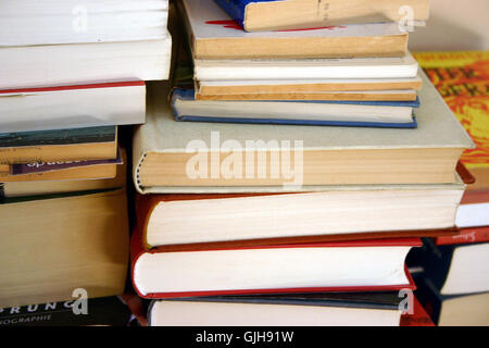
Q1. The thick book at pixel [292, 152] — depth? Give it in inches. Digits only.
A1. 15.9

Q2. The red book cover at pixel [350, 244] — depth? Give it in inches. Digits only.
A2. 16.9

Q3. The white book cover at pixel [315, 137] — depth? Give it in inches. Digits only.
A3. 16.1

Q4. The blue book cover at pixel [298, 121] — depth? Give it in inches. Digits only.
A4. 16.5

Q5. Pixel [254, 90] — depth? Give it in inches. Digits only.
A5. 15.9

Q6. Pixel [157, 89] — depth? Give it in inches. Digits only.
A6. 17.8

